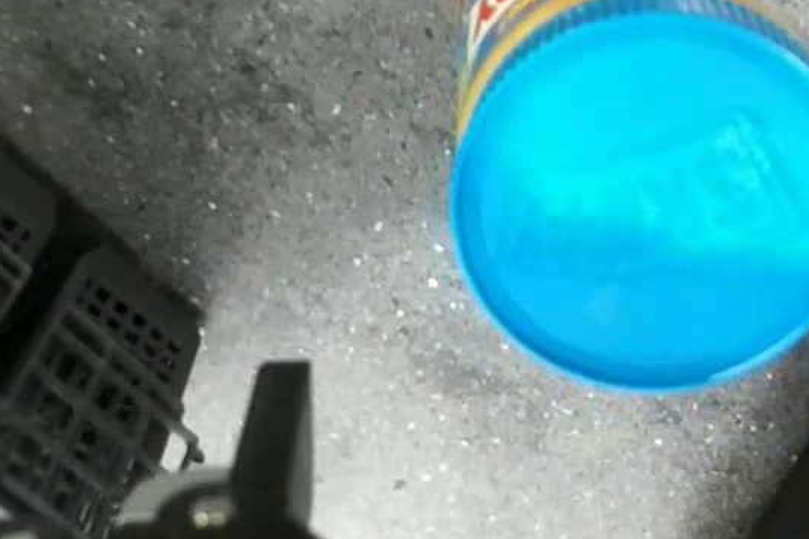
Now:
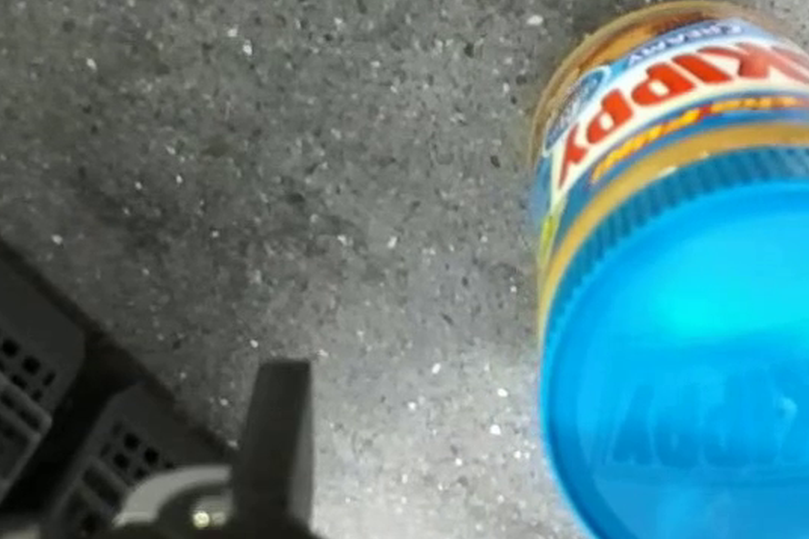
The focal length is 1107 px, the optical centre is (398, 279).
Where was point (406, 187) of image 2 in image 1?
[349, 58]
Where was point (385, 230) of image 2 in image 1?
[330, 98]
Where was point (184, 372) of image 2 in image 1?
[148, 233]
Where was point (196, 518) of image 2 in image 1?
on the gripper
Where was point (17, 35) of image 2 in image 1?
out of view
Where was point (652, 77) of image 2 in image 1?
out of view
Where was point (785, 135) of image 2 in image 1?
out of view
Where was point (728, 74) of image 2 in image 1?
out of view
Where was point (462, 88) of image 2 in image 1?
out of view
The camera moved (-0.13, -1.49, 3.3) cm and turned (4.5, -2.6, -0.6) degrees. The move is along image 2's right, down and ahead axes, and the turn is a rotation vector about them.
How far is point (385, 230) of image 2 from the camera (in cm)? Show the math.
In image 1: (330, 98)
Lens distortion: small
Without the rotation = (330, 98) rotated by (-4.5, 2.6, 0.6) degrees = (382, 186)
Disparity in y = 186 - 230 = -44 px
Pixels from centre = 186 - 279 = -93 px
Depth = (focal length * move down - pixels from centre * move ahead) / disparity = (1107 * (-1.49) - (-93) * 3.3) / (-44) = (-1649.43 - (-306.9)) / (-44) = -1342.53 / (-44) = 30.5 cm
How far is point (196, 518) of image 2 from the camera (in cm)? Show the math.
In image 1: it moves with the camera, so can't triangulate
Estimated depth ~ 11.4 cm
